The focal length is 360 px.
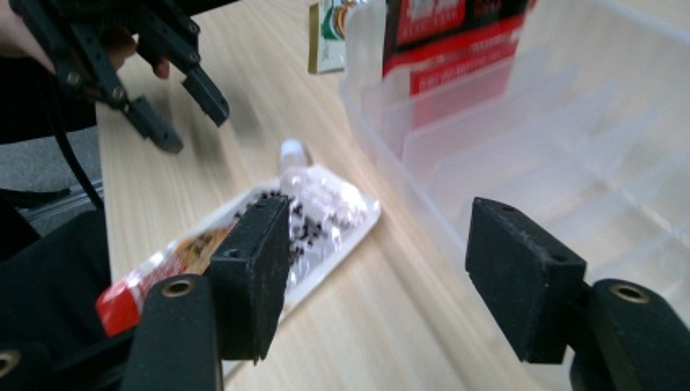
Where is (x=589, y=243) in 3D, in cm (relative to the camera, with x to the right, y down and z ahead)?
(14.7, 2.9, 21.0)

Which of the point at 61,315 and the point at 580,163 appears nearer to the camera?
the point at 580,163

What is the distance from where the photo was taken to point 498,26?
20.4 cm

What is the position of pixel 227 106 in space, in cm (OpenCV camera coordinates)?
(-8.5, -6.4, 25.6)

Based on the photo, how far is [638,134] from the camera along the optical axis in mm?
200

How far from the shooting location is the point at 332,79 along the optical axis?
1.086 ft

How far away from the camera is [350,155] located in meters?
0.273

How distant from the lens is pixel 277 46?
0.375 meters

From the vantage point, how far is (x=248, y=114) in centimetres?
31.3

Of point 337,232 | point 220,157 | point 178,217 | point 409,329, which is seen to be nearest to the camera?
point 409,329

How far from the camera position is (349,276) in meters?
0.214

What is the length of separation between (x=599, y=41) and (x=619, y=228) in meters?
0.112

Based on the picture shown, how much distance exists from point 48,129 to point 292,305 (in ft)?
3.991

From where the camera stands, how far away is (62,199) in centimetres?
109.6

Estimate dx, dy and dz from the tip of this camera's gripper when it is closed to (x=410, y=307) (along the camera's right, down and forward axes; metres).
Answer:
(0.029, 0.056, 0.087)

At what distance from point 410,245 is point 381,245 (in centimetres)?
1.8

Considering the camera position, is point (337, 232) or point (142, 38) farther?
point (142, 38)

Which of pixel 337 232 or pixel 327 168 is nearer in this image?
pixel 337 232

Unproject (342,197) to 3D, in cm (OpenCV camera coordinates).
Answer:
(-0.1, 0.2, 23.6)

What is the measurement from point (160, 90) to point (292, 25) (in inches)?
6.26

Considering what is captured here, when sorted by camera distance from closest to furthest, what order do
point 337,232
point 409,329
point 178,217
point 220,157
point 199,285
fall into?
point 199,285
point 409,329
point 337,232
point 178,217
point 220,157

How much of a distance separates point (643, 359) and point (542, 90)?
0.203 metres

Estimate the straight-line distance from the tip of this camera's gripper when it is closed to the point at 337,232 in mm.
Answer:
113

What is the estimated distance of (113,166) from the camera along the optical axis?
0.289m

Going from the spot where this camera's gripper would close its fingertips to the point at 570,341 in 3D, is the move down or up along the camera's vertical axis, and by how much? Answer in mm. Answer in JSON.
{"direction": "down", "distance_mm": 22}

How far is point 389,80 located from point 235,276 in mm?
160

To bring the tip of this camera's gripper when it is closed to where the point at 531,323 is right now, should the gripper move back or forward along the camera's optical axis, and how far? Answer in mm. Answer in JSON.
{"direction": "back", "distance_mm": 39}
